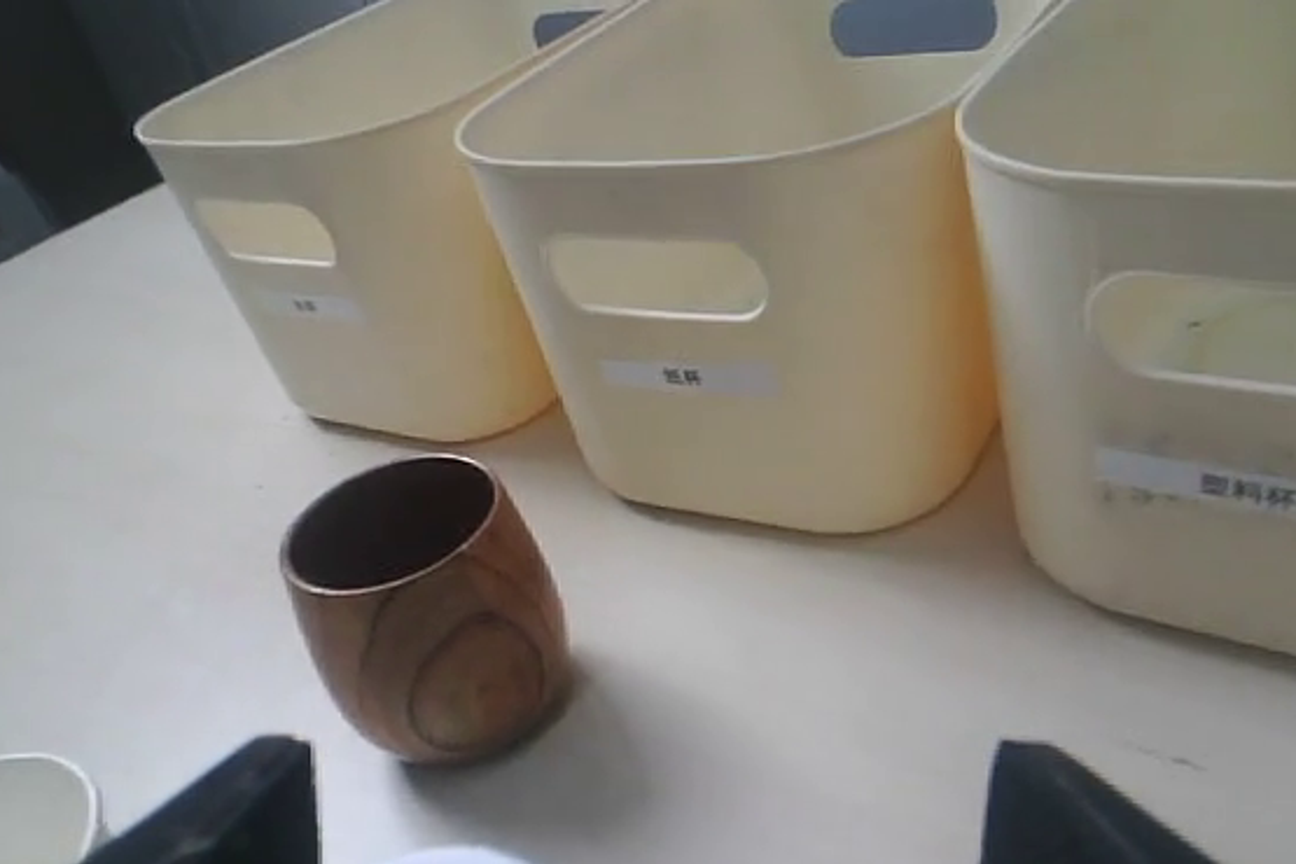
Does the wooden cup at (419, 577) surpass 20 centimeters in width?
No
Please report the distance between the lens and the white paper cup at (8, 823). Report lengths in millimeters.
278 millimeters
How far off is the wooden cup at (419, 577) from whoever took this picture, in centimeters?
30.6 centimeters
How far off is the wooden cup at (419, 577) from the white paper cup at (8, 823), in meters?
0.112 meters
